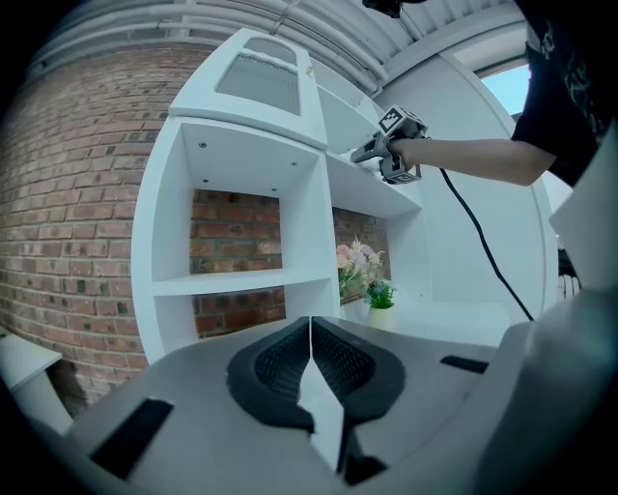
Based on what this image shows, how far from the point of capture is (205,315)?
0.369m

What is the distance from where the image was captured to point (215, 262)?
0.411 m

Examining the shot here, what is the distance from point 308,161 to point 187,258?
0.359 m

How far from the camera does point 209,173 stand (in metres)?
0.275

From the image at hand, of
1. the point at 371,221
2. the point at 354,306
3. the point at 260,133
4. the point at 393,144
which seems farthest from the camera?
the point at 371,221

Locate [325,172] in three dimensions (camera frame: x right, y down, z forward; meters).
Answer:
(0.036, -0.151, 0.275)

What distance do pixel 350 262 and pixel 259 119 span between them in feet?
1.182

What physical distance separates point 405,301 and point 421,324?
0.310 metres

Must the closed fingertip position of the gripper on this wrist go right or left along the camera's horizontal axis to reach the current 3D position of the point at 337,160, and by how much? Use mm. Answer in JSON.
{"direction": "right", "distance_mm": 60}

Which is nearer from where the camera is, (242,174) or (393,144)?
(393,144)

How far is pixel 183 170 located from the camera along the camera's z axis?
0.207 metres

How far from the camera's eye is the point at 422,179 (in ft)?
2.086

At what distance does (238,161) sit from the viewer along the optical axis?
26.0 centimetres

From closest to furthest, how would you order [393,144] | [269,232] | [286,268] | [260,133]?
[260,133]
[393,144]
[286,268]
[269,232]

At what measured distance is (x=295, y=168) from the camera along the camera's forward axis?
12.16 inches

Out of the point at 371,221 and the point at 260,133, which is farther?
the point at 371,221

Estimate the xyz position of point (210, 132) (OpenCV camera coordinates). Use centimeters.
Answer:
(-15.7, -18.4, 17.2)

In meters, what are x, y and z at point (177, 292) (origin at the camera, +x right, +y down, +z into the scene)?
(-0.148, 0.051, 0.129)

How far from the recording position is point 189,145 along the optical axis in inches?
7.14

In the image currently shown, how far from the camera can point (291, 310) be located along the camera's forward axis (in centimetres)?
38.6

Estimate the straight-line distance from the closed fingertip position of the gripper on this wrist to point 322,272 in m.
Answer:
0.134

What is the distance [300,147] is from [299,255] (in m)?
0.229

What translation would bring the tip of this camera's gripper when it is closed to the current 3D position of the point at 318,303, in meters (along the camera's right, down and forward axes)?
(0.012, 0.058, 0.172)

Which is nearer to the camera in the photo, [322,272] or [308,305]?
[322,272]

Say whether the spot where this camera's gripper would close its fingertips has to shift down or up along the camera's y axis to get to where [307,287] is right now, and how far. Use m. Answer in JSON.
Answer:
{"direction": "down", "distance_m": 0.034}

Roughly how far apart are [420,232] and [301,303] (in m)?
0.734

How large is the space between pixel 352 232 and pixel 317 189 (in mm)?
549
